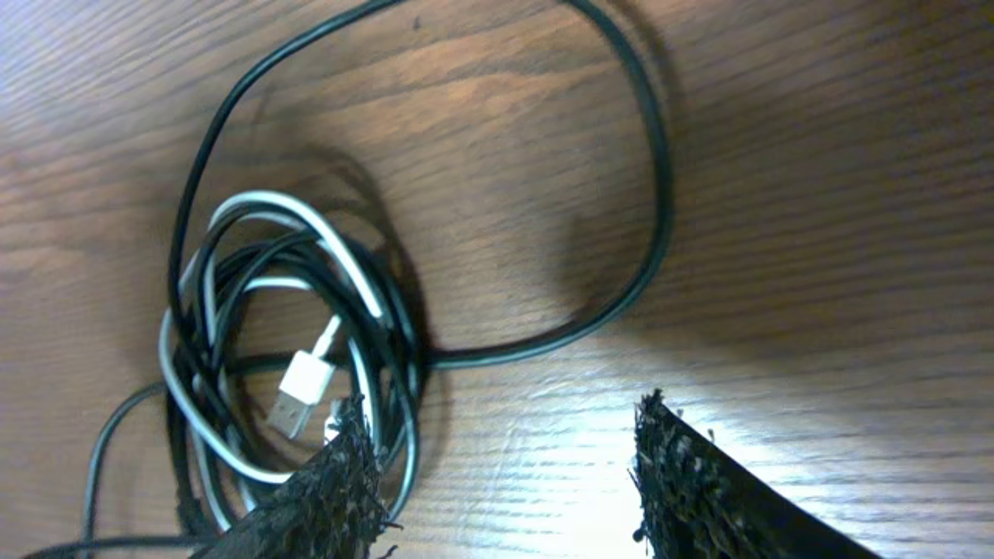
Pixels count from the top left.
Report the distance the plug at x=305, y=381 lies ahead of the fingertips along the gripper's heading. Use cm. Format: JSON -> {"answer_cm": 6.5}
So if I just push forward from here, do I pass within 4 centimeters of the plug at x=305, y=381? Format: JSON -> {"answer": false}
